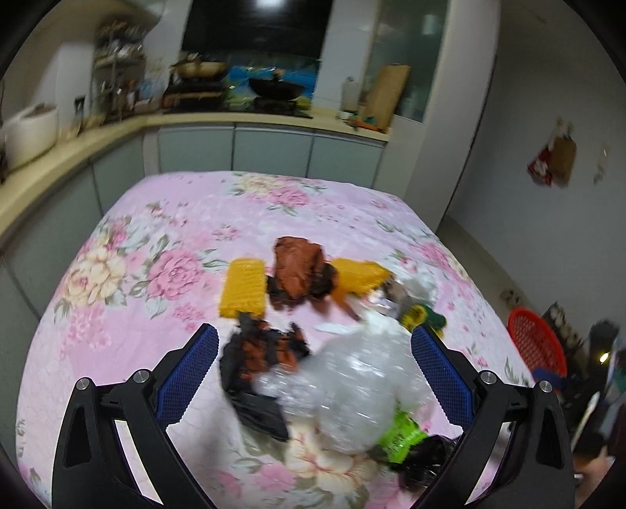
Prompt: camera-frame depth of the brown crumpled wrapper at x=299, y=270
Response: About 25.1 centimeters

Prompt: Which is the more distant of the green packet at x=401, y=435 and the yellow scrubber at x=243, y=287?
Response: The yellow scrubber

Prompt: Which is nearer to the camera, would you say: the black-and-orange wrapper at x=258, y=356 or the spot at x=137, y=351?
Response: The black-and-orange wrapper at x=258, y=356

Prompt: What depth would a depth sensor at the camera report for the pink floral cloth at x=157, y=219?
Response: About 32.2 centimeters

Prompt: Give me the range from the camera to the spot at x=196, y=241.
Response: About 30.7 centimeters

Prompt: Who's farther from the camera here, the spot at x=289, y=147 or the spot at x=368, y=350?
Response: The spot at x=289, y=147

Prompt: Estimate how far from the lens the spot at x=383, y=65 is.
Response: About 104.3 centimeters

